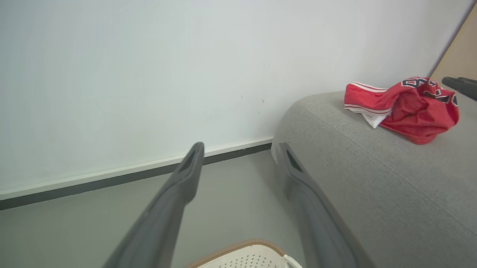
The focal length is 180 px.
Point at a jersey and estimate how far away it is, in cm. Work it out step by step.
Location: (402, 107)
Opposite edges: (399, 82), (404, 136)
Apparent size = √((404 - 399)² + (136 - 82)²) = 54 px
Real size ≈ 11.8 cm
Depth = focal length · real size / apparent size = 180 · 11.8 / 54 = 39.3 cm
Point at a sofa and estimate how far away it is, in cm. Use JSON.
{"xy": [373, 178], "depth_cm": 36.6}
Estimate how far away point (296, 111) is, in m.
0.530
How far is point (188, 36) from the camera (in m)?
0.437
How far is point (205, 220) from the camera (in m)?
0.542
